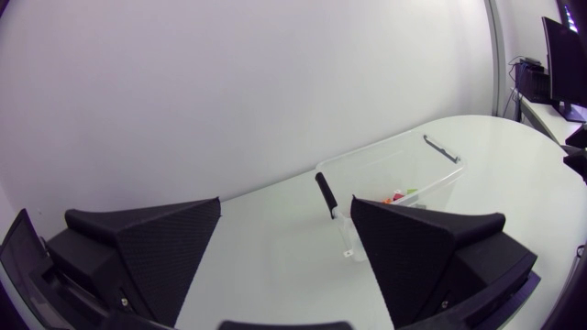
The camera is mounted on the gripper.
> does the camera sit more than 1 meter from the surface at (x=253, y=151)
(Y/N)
N.
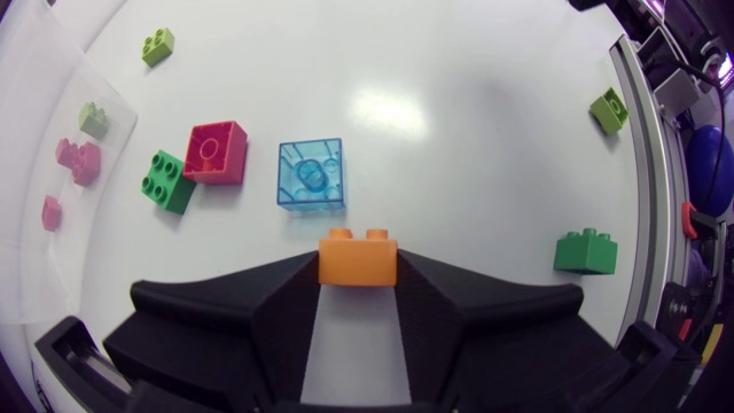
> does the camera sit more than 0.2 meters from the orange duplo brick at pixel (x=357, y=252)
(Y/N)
N.
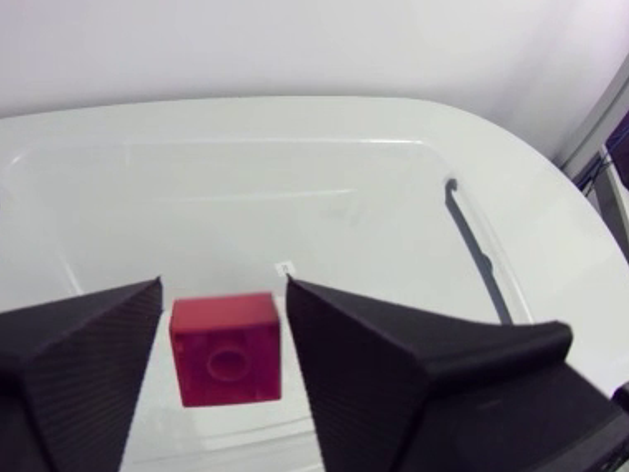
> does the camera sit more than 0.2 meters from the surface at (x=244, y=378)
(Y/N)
N.
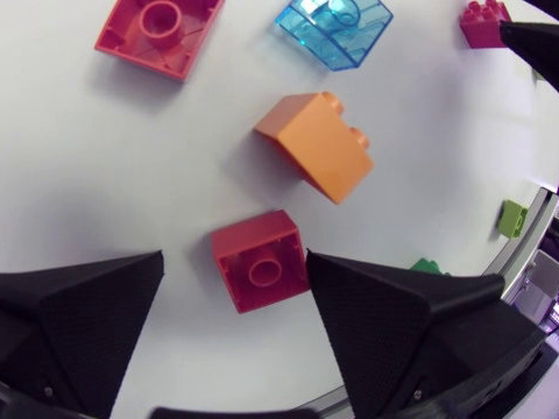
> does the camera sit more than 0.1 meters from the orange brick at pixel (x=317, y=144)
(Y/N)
N.
